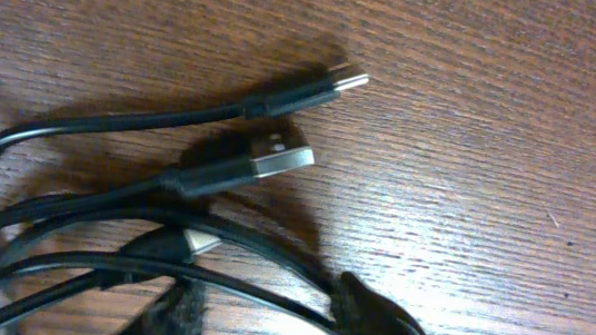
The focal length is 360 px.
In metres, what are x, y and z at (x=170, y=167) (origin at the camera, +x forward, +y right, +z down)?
(0.091, -0.033, 0.000)

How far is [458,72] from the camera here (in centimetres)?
9.8

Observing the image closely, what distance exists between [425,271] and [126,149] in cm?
9.7

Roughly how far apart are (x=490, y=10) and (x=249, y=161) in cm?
7.2

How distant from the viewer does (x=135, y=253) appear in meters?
0.088

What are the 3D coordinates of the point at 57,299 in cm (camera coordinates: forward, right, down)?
(8.0, -5.6, 3.1)

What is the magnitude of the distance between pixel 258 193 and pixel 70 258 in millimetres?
47

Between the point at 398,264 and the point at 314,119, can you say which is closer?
the point at 314,119

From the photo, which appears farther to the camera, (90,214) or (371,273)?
(371,273)

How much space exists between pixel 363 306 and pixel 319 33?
6.2 cm

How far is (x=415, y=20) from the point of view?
0.090 meters

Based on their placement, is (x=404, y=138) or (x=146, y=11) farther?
(x=404, y=138)

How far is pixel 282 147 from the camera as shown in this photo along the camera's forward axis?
8.7 centimetres

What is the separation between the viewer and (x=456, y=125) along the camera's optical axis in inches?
4.05

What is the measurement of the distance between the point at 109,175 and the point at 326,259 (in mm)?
66

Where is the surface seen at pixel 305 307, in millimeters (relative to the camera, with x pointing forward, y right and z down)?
(110, 2, 42)

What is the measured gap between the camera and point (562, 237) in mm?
125

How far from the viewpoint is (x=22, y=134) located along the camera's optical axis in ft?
0.255

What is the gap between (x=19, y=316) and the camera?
7.7 centimetres

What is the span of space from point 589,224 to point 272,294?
108 millimetres

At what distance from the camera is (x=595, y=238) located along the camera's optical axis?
128 millimetres
